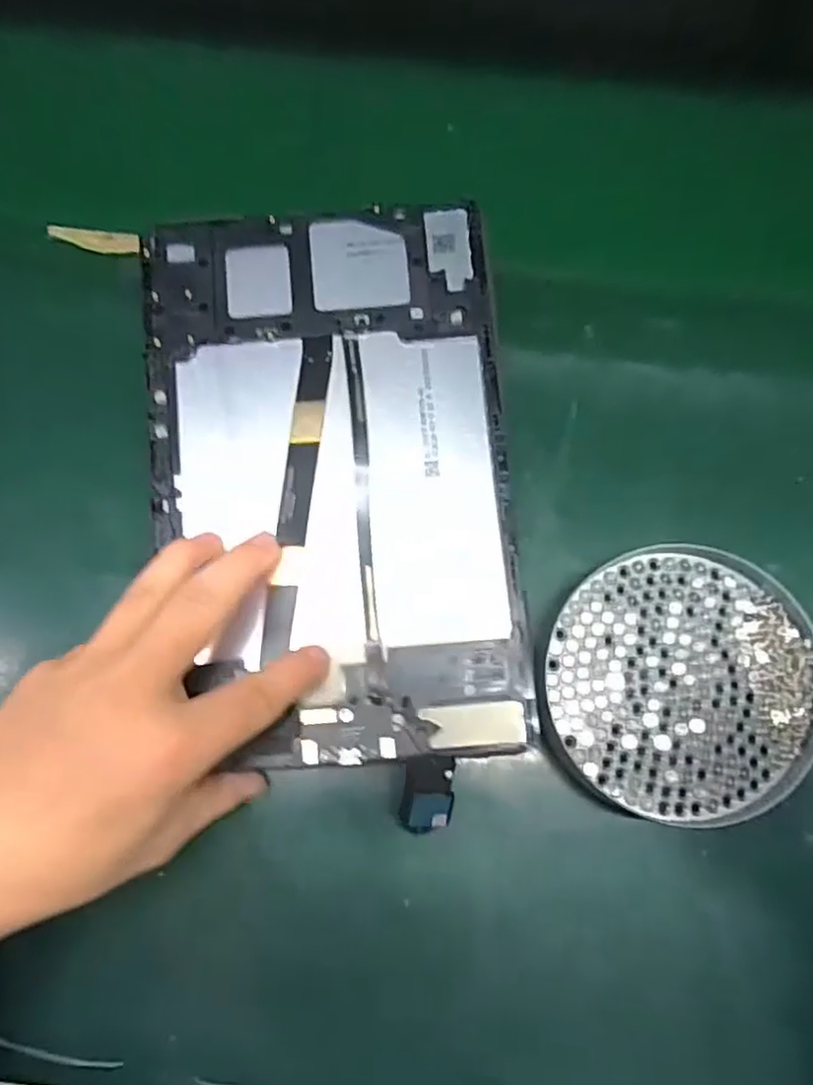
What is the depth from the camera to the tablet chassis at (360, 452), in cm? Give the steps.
Edges: (314, 217), (357, 765)
Real size parallel to the image plane ≈ 23.0 cm
Size in the image = √((357 - 314)² + (765 - 217)²) = 550 px
Focal length ≈ 670 px
Distance = focal length · real size / size in the image = 670 · 23.0 / 550 = 28.0 cm
